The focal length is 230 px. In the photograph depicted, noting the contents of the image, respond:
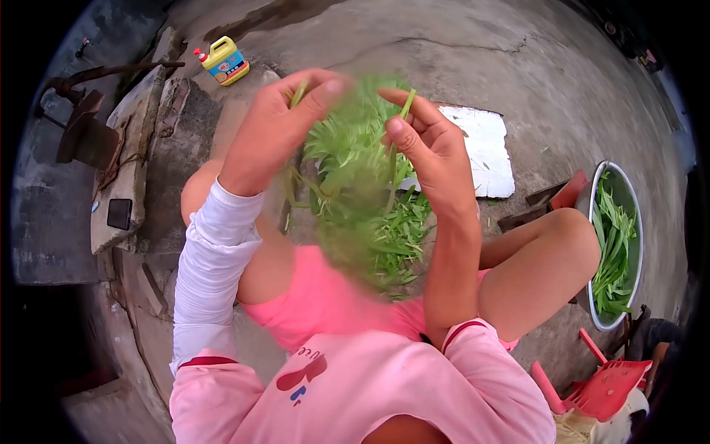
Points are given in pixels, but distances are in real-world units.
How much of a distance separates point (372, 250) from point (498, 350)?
1.498 feet

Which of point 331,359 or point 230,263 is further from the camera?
point 331,359

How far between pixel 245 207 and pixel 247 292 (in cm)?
17.0

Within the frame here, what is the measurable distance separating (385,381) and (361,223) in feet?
1.591

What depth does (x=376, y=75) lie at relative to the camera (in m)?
0.608

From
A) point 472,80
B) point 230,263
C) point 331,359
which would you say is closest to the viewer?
point 230,263

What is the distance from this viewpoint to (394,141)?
0.604 ft

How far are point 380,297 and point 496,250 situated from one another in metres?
0.395

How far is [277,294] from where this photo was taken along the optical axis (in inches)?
11.85

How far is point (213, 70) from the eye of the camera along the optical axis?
1.848 feet

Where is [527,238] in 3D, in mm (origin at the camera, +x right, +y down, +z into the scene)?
(256, 23, 266)

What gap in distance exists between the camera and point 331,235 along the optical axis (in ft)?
2.210

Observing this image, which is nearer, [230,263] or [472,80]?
[230,263]

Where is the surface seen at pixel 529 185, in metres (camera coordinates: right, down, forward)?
(0.626, -0.135, 0.633)

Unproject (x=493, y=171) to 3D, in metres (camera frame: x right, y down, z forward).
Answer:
(0.448, -0.169, 0.625)

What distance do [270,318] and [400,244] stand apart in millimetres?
417

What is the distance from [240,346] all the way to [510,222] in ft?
3.092

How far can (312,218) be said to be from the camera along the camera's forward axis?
69.0 cm

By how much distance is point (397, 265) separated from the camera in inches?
24.71

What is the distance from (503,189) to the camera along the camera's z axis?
2.022 ft

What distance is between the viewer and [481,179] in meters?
0.628

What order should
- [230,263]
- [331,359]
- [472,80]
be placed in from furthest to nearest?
[472,80], [331,359], [230,263]
